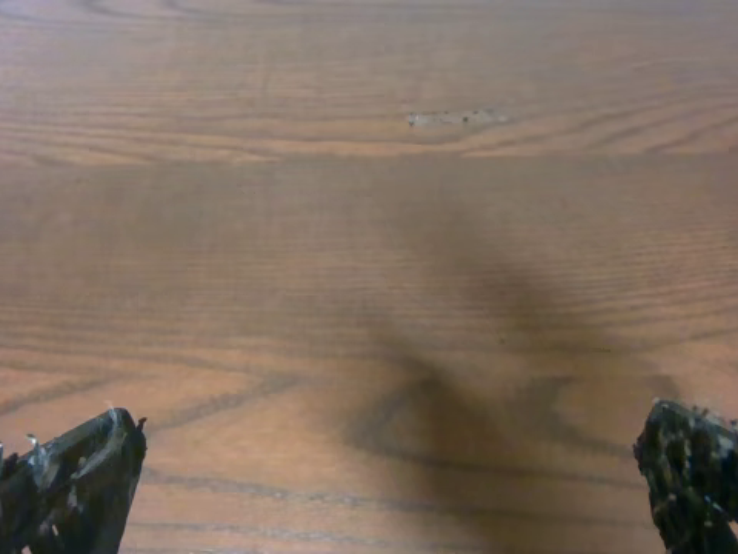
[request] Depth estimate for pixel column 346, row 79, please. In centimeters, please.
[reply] around 44.7 cm
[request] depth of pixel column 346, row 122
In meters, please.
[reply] around 0.416 m
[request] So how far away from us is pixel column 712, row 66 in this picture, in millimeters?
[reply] around 434 mm
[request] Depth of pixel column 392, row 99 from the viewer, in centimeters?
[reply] around 43.0 cm
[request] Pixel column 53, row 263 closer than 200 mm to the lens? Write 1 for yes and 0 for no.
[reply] 0
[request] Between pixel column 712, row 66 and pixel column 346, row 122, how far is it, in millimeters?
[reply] around 332 mm
